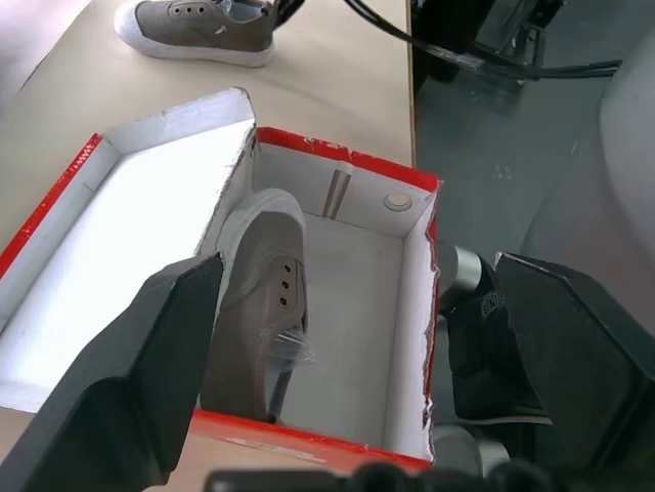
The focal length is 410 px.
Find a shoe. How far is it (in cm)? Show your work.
Location: (226, 31)
Edge pixels: (118, 33), (271, 33)
Span in the image = 271 - 118 = 153 px
True span: about 14.0 cm
Depth = focal length * true span / span in the image = 410 * 14.0 / 153 = 37.5 cm
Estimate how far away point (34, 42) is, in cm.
33.2
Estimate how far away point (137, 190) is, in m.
0.25
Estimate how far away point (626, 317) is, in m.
0.07
